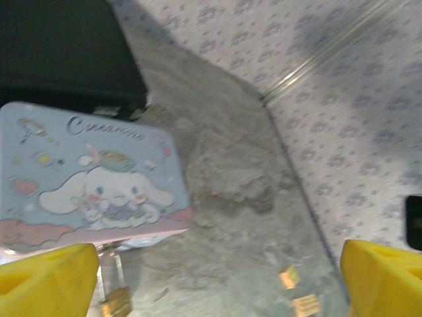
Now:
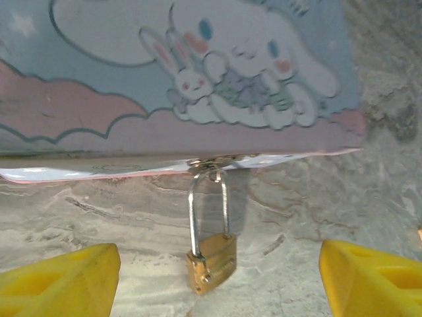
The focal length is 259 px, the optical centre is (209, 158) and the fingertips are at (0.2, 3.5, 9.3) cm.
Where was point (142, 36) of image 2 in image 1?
[71, 200]
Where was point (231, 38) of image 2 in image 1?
[112, 191]
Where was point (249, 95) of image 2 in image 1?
[121, 214]
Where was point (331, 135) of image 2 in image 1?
[168, 225]
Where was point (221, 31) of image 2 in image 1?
[107, 189]
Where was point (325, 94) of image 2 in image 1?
[165, 205]
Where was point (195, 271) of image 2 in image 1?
[103, 310]
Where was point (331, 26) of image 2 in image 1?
[170, 170]
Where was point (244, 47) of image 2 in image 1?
[118, 193]
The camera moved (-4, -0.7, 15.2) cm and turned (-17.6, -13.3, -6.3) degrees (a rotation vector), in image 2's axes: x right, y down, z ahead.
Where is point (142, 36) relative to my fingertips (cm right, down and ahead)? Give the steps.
In image 1: (71, 200)
Lens distortion: small
Without the rotation = (71, 200) rotated by (17.6, 13.3, 6.3) degrees = (141, 108)
Disparity in y = 108 - 36 = 72 px
Pixels from centre = 108 - 158 = -50 px
Depth = (focal length · move down - pixels from centre · move ahead) / disparity = (259 · (-0.7) - (-50) · 15.2) / 72 = (-181.3 - (-760)) / 72 = 578.7 / 72 = 8.0 cm
Right of the camera = (x - centre x) · depth / focal length = (142 - 209) · 8.0 / 259 = -2.1 cm
Down from the camera = (y - centre y) · depth / focal length = (36 - 158) · 8.0 / 259 = -3.8 cm
Offset = (right, down, depth) - fingertips = (-2.1, -3.8, 8.0) - (0.2, 3.5, 9.3) = (-2.3, -7.3, -1.3) cm
If I closed now, would that point be between the fingertips? no
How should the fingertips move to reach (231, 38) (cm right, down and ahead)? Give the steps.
In image 1: (112, 191)
Lens distortion: small
Without the rotation = (112, 191) rotated by (17.6, 13.3, 6.3) degrees = (177, 104)
Disparity in y = 104 - 38 = 66 px
Pixels from centre = 104 - 158 = -54 px
Depth = (focal length · move down - pixels from centre · move ahead) / disparity = (259 · (-0.7) - (-54) · 15.2) / 66 = (-181.3 - (-820.8)) / 66 = 639.5 / 66 = 9.7 cm
Right of the camera = (x - centre x) · depth / focal length = (231 - 209) · 9.7 / 259 = 0.8 cm
Down from the camera = (y - centre y) · depth / focal length = (38 - 158) · 9.7 / 259 = -4.5 cm
Offset = (right, down, depth) - fingertips = (0.8, -4.5, 9.7) - (0.2, 3.5, 9.3) = (0.6, -8.0, 0.4) cm
If I closed now, would that point be between the fingertips? no
